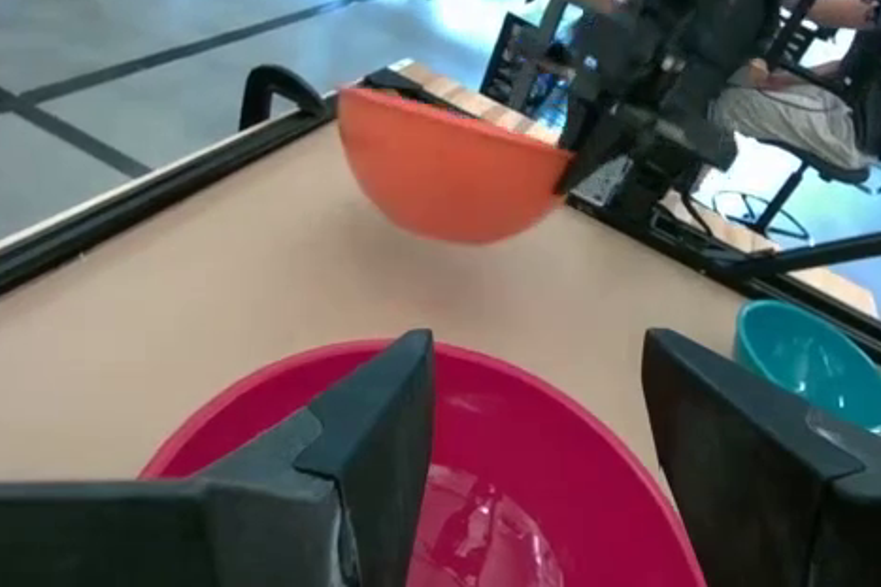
(1) How far away from the viewer does the blue bowl at (x=789, y=344) sit in meters? No need to be exact. Return JSON.
Solution: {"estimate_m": 0.63}
(2) Between the orange bowl at (x=453, y=174) and the pink bowl at (x=549, y=514), which is nearer the lens? Return JSON.
Solution: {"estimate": "pink bowl"}
(3) What is the longest dimension of the orange bowl at (x=453, y=174) in meters? No need to be exact. Return JSON.
Solution: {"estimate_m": 0.17}
